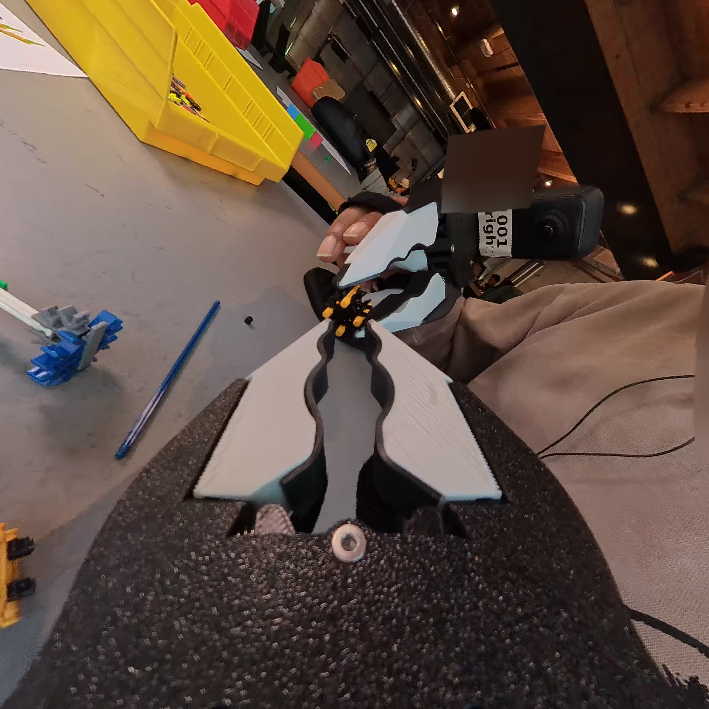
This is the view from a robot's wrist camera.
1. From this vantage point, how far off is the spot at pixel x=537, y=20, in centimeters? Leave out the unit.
293.4
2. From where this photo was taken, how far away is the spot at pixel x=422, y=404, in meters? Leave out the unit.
0.087
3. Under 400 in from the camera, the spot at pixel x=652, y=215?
yes
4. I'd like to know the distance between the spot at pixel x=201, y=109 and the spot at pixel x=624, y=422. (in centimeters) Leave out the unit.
66.1
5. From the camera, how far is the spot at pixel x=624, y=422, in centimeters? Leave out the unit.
22.8
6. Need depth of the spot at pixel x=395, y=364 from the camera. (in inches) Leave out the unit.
4.1
